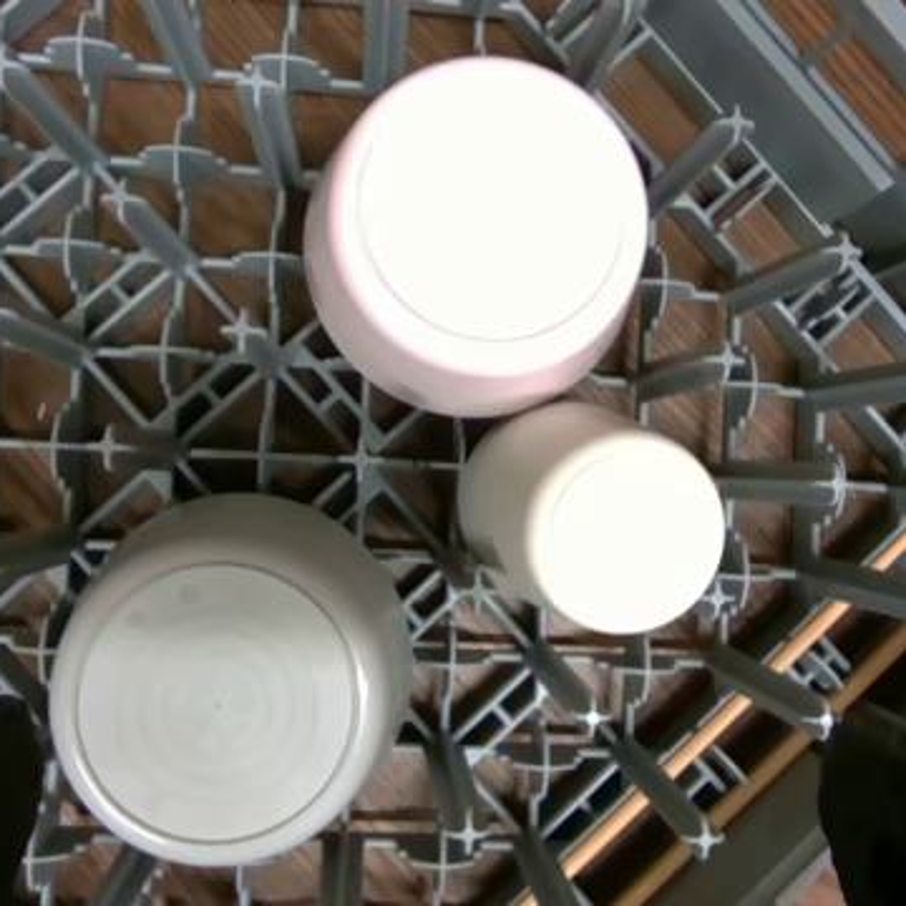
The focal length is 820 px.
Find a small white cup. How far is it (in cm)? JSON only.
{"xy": [592, 507], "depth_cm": 22.3}
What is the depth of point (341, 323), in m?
0.27
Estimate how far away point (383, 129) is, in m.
0.24
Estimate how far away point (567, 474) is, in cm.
22.3
